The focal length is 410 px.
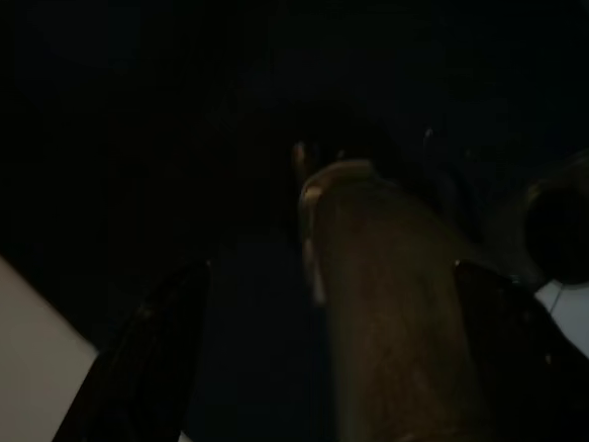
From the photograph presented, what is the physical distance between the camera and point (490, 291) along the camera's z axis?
8.9 cm

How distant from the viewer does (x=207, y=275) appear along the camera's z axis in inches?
4.31

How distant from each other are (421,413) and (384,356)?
0.066 feet

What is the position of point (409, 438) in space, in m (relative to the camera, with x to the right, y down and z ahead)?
(0.029, 0.055, 0.103)

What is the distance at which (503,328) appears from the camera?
8.3cm

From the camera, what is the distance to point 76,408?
0.066m

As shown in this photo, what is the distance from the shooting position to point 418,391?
0.365ft

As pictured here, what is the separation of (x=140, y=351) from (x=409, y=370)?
76 mm

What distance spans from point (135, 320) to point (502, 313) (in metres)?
0.074

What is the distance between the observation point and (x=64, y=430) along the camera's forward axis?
0.208ft

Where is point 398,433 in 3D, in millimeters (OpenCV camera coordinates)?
(27, 55, 105)

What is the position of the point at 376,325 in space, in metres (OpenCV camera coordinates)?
(0.026, 0.033, 0.131)

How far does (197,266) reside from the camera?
10.5 cm

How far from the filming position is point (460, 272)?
0.339ft

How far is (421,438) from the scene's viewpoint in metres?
0.102
